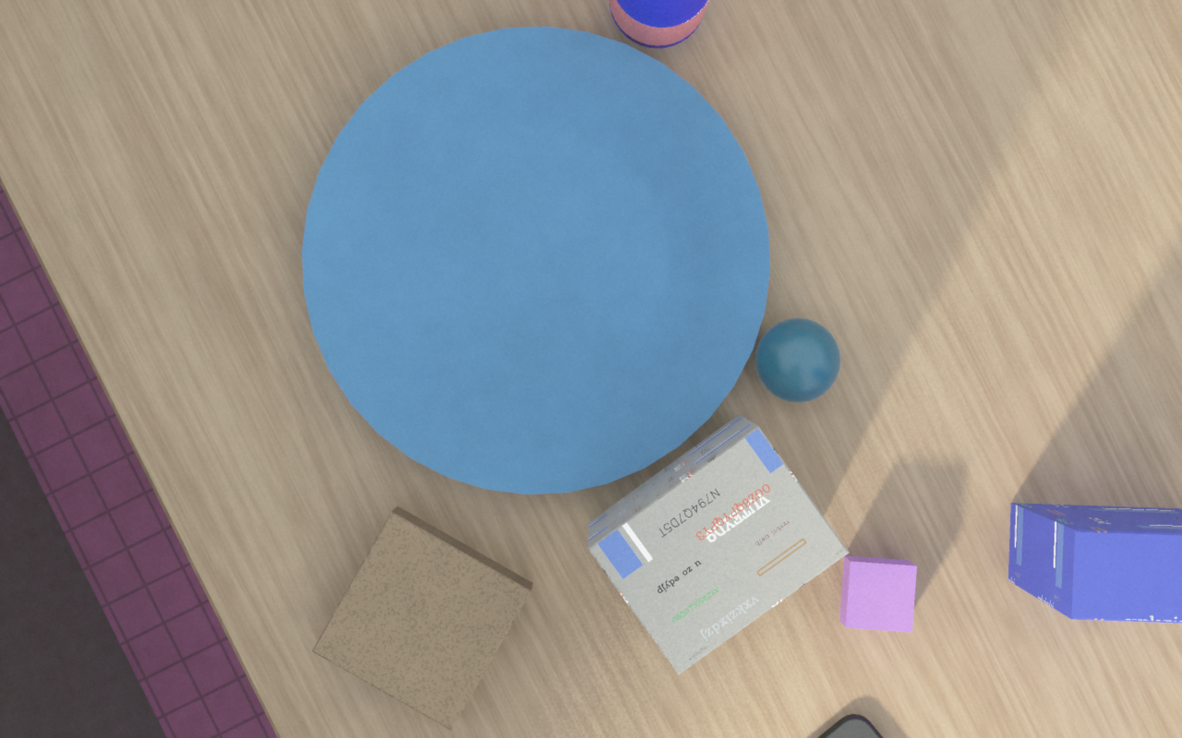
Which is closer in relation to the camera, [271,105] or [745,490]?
[745,490]

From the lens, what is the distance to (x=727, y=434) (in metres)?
1.262

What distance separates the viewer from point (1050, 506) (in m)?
1.320

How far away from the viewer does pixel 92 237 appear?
1343mm

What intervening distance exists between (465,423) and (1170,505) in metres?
0.362

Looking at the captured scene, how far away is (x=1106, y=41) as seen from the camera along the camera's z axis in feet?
4.396

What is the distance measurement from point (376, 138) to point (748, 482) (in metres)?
0.283

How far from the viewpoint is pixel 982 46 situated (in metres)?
1.340

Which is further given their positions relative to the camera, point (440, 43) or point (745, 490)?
point (440, 43)

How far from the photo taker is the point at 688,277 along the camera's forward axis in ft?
4.380

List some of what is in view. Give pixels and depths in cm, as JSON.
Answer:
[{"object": "plate", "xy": [536, 260], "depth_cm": 133.9}]

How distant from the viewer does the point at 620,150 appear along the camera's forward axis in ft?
4.385

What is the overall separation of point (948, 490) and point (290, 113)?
15.26 inches

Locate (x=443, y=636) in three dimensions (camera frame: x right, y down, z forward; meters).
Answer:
(-0.073, 0.133, 1.304)

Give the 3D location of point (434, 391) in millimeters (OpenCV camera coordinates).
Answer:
(-79, 11, 1334)

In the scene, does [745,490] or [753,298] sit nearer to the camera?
[745,490]

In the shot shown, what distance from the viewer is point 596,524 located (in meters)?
1.293

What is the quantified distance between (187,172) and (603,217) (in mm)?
214
